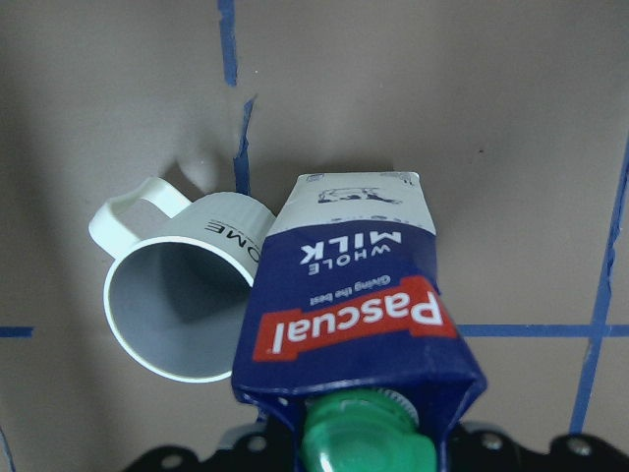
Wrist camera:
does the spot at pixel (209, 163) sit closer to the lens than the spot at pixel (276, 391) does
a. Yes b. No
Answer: b.
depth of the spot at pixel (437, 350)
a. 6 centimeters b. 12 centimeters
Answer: b.
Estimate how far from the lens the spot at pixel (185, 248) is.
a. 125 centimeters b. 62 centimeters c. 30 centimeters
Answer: c.
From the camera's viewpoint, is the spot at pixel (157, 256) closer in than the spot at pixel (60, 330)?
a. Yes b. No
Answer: a.
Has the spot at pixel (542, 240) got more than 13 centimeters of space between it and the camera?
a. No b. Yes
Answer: b.
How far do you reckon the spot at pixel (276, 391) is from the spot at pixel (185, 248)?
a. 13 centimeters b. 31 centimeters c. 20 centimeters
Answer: c.
